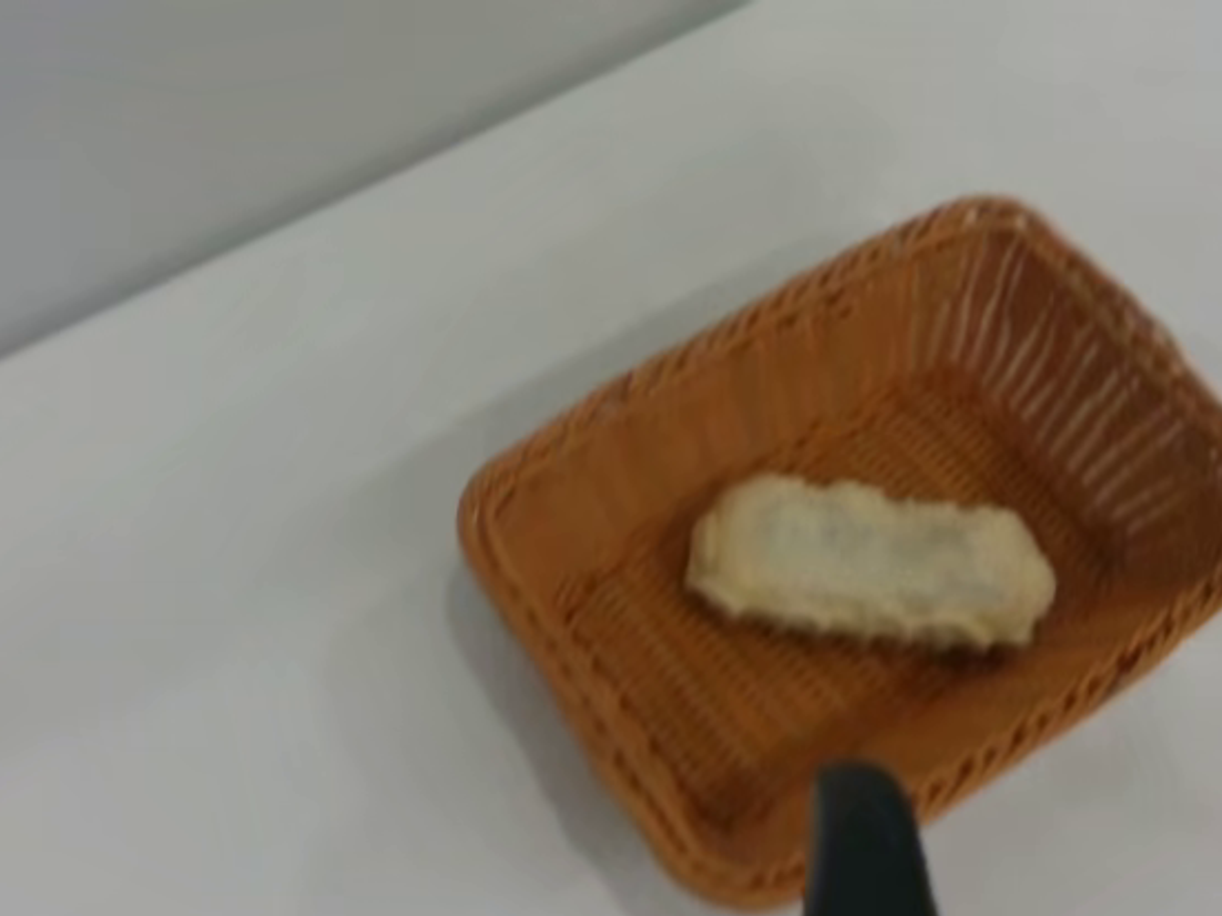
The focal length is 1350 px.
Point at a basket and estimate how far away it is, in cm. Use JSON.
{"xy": [961, 360], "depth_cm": 63.1}
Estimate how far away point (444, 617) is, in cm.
58.7
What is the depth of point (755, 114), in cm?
72.5
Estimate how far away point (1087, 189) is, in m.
0.719
